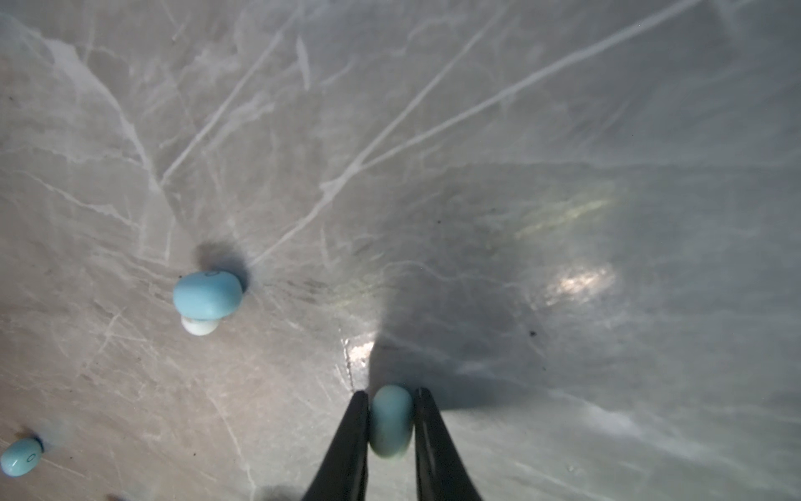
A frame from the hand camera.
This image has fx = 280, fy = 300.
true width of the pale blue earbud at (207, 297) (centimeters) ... 2.2
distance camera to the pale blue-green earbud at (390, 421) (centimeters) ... 8.6
